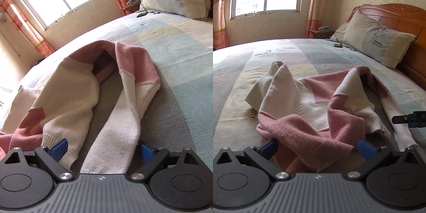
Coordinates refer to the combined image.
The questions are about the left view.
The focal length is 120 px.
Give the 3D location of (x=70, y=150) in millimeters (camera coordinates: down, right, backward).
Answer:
(66, -55, -171)

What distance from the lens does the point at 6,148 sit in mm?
211

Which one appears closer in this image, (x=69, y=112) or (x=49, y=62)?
(x=69, y=112)

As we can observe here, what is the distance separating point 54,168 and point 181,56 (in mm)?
302

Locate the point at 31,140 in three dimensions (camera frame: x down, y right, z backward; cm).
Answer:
(5.9, -13.5, -18.4)

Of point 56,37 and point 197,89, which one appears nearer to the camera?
point 197,89

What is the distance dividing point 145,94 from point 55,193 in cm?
17.5

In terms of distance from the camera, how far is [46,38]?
6.806 feet

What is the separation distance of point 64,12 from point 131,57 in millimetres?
2554

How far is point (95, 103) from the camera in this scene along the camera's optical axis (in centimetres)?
23.6

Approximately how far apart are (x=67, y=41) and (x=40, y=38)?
1.984 ft

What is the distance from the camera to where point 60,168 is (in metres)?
0.061

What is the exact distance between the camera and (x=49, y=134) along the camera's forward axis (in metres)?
0.176

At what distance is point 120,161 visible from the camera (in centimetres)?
11.3

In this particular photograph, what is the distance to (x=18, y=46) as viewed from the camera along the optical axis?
1940 mm

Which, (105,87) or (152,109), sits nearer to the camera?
(152,109)

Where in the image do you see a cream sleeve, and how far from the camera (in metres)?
[116,141], 0.129 metres

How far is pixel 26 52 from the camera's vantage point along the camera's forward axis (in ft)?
7.061
